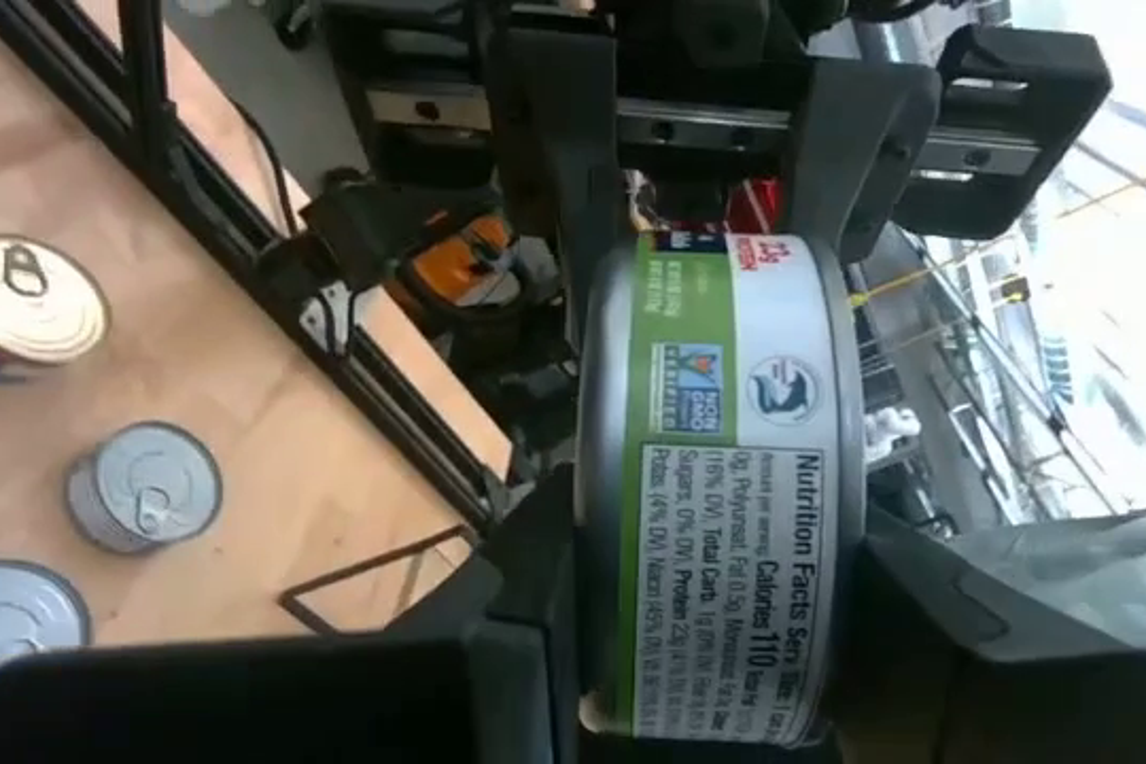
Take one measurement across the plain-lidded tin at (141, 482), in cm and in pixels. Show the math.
Real size ~ 8.0 cm
Edges: (124, 430), (162, 545)
Size in pixels = sqrt((162 - 124)**2 + (545 - 430)**2) = 121 px
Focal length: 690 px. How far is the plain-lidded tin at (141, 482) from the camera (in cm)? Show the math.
Distance from the camera = focal length * real size / size in pixels = 690 * 8.0 / 121 = 45.6 cm
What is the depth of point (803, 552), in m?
0.08
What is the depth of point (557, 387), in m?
2.41
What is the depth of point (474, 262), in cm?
226.3
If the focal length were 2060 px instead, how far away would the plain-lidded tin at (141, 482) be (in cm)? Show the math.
Distance from the camera = focal length * real size / size in pixels = 2060 * 8.0 / 121 = 136.2 cm
